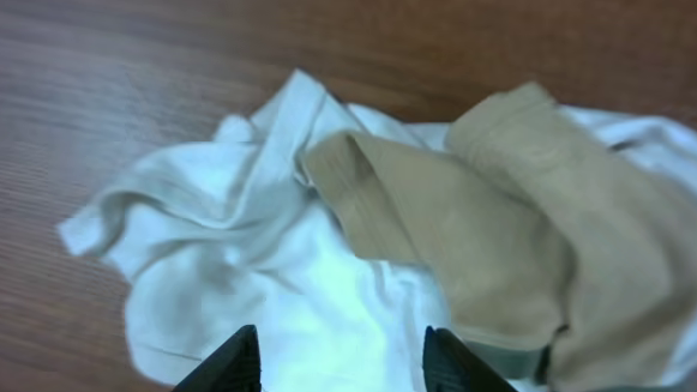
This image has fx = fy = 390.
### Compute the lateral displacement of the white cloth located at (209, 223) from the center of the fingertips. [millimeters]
left by 57

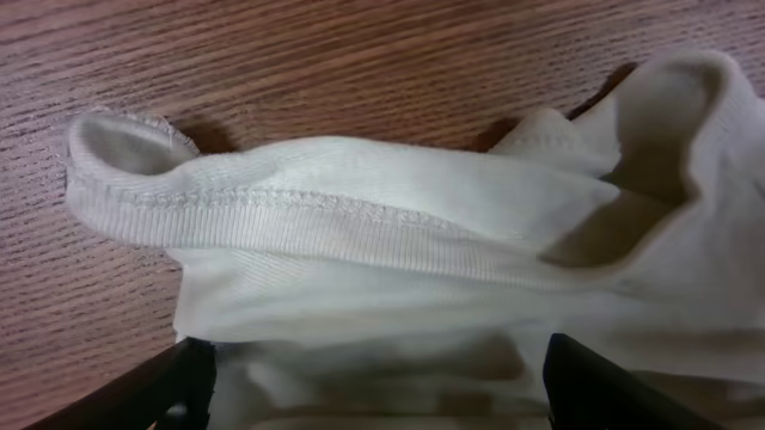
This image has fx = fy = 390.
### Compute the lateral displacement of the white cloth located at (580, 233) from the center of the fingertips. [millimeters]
right by 55

